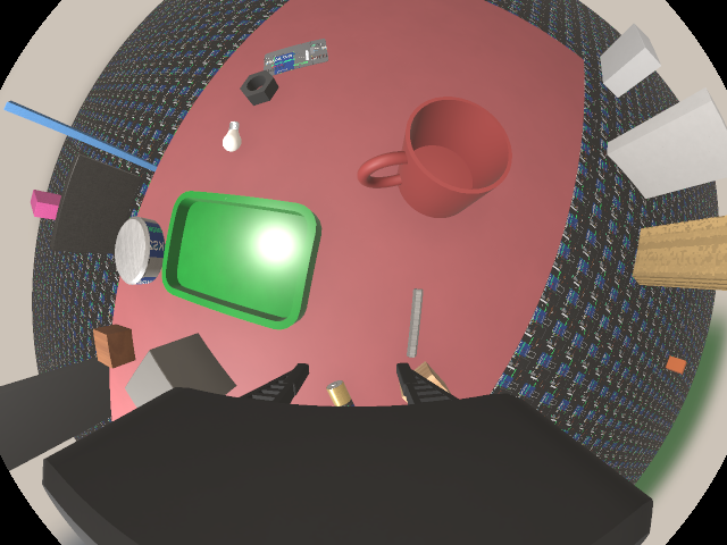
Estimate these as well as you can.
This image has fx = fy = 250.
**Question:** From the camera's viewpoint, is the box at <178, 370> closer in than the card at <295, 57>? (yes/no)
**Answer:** yes

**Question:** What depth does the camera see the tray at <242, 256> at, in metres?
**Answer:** Depth: 0.238m.

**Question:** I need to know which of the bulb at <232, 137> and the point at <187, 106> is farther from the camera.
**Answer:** The point at <187, 106> is deeper.

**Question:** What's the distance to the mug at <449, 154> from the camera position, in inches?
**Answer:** The mug at <449, 154> sits about 8.8in away.

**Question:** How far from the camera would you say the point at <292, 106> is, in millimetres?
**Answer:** Roughly 237mm from the viewpoint.

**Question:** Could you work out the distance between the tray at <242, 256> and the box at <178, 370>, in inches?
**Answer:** The distance is about 5.3in.

